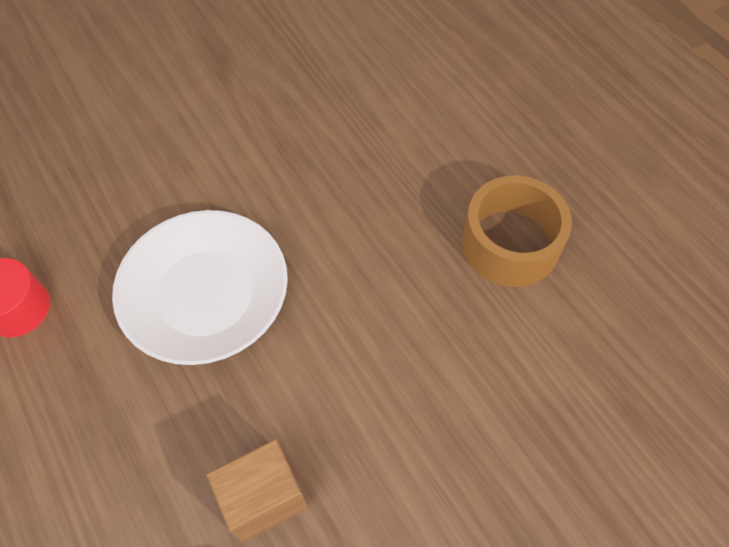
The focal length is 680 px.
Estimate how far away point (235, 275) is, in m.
0.65
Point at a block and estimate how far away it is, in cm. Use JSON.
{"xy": [256, 491], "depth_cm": 49.5}
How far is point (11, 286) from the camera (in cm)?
59.9
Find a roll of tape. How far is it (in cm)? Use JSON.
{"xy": [529, 205], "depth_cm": 66.6}
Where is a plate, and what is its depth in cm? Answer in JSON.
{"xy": [199, 287], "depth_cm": 64.2}
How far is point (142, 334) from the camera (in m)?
0.60
